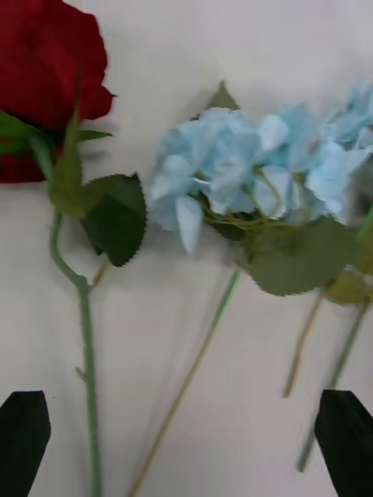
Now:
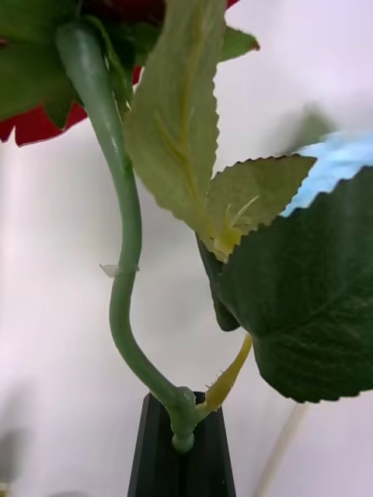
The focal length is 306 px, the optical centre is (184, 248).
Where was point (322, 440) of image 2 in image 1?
[225, 412]
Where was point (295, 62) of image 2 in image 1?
[224, 48]
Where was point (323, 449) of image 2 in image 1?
[226, 421]
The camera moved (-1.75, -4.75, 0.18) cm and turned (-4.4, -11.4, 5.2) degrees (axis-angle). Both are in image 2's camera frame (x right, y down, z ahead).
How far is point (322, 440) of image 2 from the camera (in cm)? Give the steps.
Same point in image 1: (225, 412)
Lens distortion: small
With the camera's turn undone = (225, 412) rotated by (4.4, 11.4, -5.2) degrees = (301, 383)
Disparity in y = 383 − 440 = -57 px
Pixels from centre = 383 − 248 = 135 px
Depth = (focal length × move down − pixels from centre × move ahead) ÷ disparity = (306 × (-4.75) − 135 × 0.18) ÷ (-57) = (-1453.5 − 24.3) ÷ (-57) = -1477.8 ÷ (-57) = 25.9 cm
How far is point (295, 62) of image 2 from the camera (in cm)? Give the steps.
Same point in image 1: (224, 48)
Lens distortion: small
With the camera's turn undone = (224, 48) rotated by (4.4, 11.4, -5.2) degrees = (271, -3)
Disparity in y = -3 − 62 = -65 px
Pixels from centre = -3 − 248 = -251 px
Depth = (focal length × move down − pixels from centre × move ahead) ÷ disparity = (306 × (-4.75) − (-251) × 0.18) ÷ (-65) = (-1453.5 − (-45.18)) ÷ (-65) = -1408.32 ÷ (-65) = 21.7 cm
